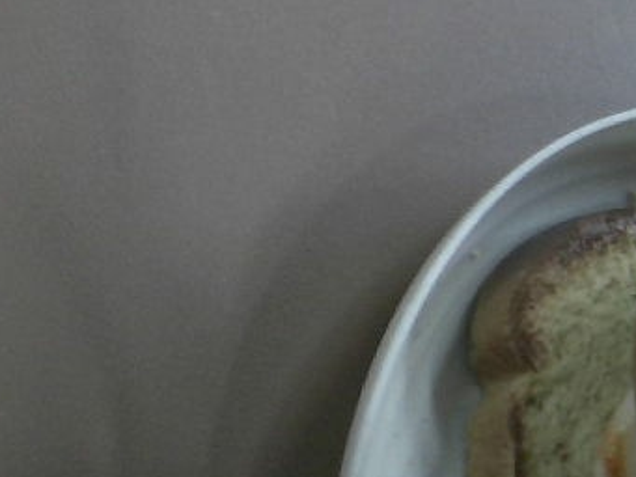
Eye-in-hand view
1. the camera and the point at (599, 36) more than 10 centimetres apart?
Yes.
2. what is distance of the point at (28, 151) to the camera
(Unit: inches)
Roughly 6.3 inches.
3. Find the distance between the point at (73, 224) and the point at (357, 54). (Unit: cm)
Roughly 7.5 centimetres.
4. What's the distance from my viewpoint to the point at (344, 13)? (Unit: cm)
Roughly 19.4 centimetres.
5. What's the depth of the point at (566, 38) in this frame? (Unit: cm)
Roughly 22.1 centimetres.
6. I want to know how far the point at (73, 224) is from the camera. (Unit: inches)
Roughly 6.4 inches.
